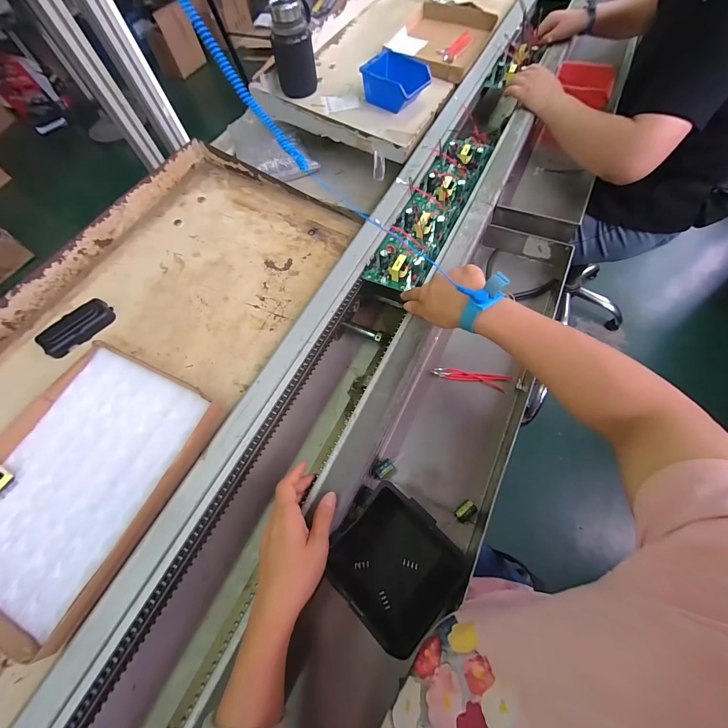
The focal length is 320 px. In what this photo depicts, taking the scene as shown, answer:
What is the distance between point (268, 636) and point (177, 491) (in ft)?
0.697

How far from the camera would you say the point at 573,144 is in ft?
2.043

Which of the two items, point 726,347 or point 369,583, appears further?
point 726,347

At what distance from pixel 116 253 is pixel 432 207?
592 millimetres

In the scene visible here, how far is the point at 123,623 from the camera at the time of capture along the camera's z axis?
34.8 cm

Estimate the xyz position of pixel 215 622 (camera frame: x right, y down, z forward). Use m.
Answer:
(-0.205, 0.356, 0.437)

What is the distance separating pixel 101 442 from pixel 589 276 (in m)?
1.672

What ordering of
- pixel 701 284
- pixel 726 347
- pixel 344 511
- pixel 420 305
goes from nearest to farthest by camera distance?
pixel 344 511 < pixel 420 305 < pixel 726 347 < pixel 701 284

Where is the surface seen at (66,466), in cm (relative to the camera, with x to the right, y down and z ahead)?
(-39.6, 13.6, 42.2)

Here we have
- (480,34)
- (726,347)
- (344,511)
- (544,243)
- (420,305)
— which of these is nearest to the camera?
(344,511)

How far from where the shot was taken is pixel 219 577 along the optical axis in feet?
1.548

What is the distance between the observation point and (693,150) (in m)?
0.669

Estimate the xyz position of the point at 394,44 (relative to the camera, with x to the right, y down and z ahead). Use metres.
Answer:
(0.083, -0.865, 0.857)

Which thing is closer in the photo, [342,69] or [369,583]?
[369,583]

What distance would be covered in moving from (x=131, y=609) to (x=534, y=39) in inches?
54.77

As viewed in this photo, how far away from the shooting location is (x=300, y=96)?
2.515 ft

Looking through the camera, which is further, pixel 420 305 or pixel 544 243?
pixel 544 243

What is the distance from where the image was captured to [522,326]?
0.354 meters

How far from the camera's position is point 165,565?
0.371 m

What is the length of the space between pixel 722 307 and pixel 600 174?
3.847 feet

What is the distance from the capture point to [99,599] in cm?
36.4

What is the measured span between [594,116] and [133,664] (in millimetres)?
1131

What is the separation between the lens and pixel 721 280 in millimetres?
1332
